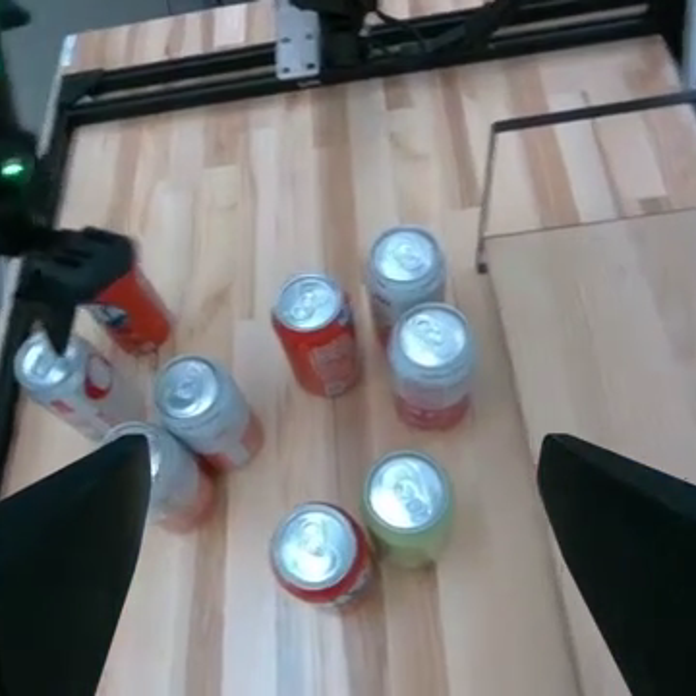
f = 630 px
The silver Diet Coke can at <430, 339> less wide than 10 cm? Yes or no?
Yes
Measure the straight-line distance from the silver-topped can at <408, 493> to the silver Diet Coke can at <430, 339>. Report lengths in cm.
About 11.9 cm
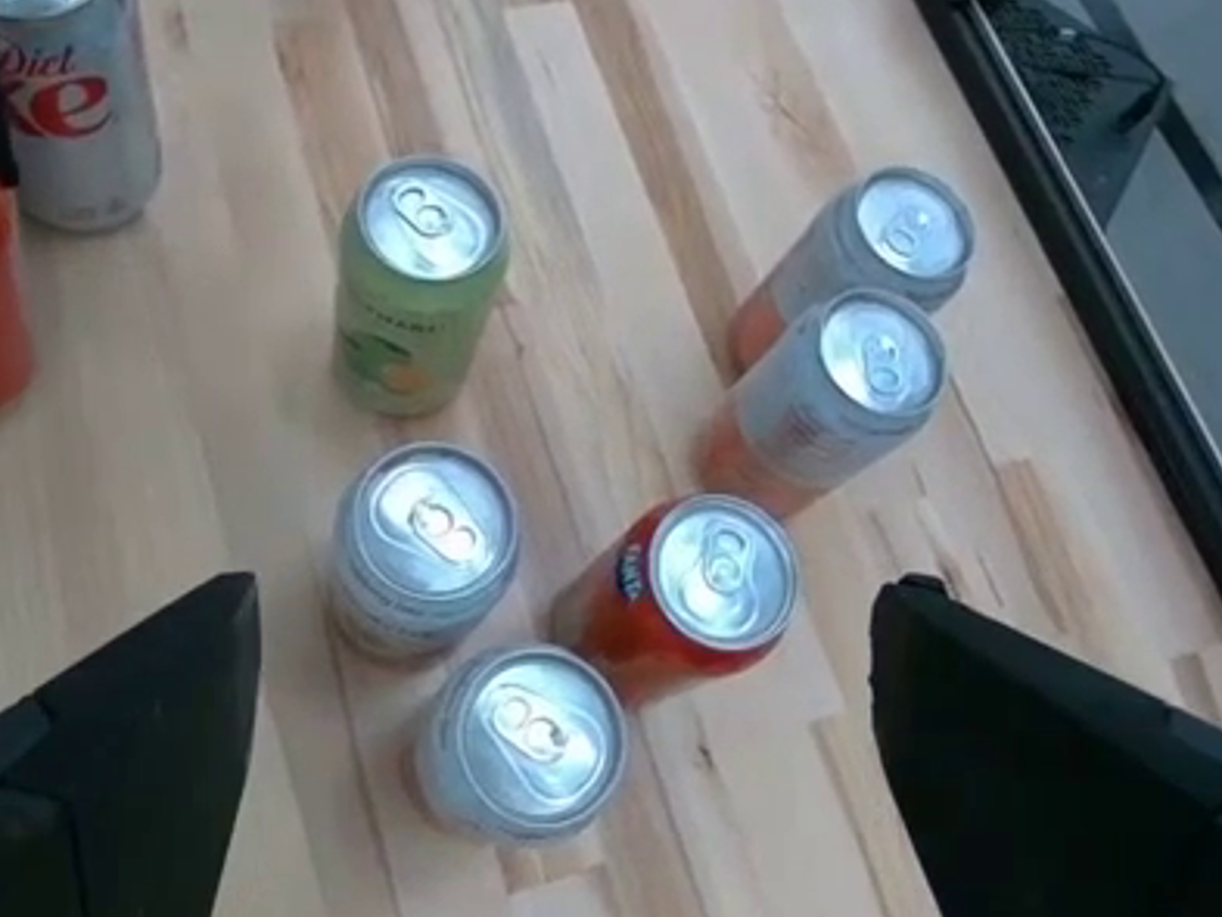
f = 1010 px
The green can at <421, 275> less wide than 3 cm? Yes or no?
No
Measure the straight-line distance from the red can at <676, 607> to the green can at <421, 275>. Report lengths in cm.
About 15.0 cm
